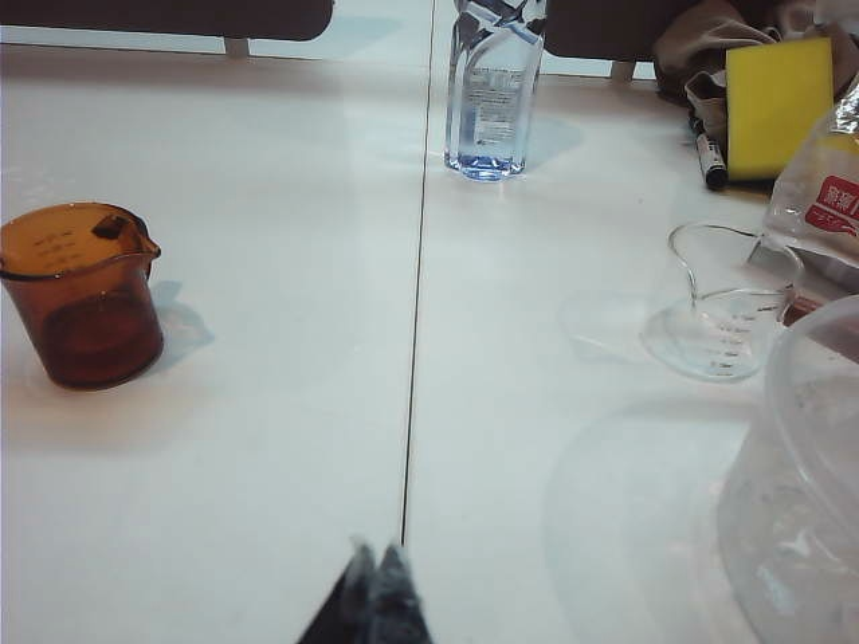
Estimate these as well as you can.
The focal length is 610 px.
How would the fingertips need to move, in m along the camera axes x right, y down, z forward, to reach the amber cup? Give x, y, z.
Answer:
(-0.131, -0.047, 0.145)
